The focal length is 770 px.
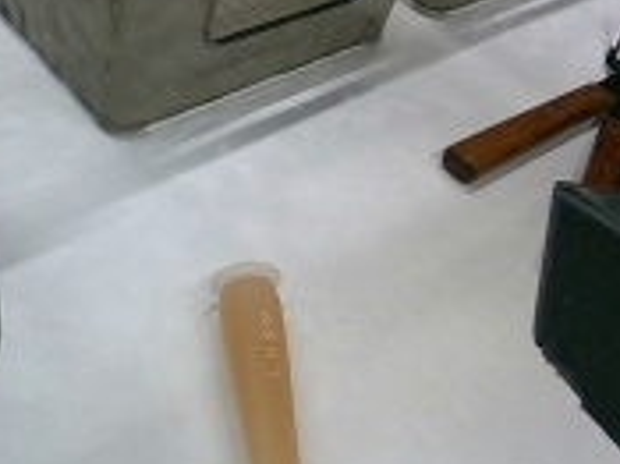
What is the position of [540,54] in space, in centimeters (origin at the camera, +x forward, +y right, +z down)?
(37.9, 10.9, -8.5)

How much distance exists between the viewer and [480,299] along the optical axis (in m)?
0.27

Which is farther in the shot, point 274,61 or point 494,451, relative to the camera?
point 274,61

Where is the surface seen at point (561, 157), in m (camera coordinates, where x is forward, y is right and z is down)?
(0.330, 0.102, -0.031)

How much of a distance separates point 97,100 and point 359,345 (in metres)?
0.12

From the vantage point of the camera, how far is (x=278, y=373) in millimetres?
210

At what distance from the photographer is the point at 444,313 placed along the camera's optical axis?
10.16 inches

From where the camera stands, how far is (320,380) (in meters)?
0.23

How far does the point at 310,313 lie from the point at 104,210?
0.244 ft

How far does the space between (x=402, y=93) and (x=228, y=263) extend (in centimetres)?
12.7

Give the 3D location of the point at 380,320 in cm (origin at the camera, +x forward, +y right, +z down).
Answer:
(24.9, 2.1, 2.7)

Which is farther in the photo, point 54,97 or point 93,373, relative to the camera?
point 54,97

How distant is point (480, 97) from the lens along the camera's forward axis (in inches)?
13.53

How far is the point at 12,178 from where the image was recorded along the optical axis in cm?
24.6

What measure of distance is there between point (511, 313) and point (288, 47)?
5.12 inches

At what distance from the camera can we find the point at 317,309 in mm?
245

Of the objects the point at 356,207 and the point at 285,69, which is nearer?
the point at 356,207

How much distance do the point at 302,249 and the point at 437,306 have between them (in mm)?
47

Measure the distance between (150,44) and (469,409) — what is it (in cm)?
15.0

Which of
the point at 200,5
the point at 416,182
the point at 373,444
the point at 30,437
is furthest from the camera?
the point at 416,182

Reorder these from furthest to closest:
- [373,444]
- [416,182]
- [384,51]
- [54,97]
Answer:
1. [384,51]
2. [416,182]
3. [54,97]
4. [373,444]

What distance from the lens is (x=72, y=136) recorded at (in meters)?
0.27

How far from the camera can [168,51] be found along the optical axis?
0.26 m
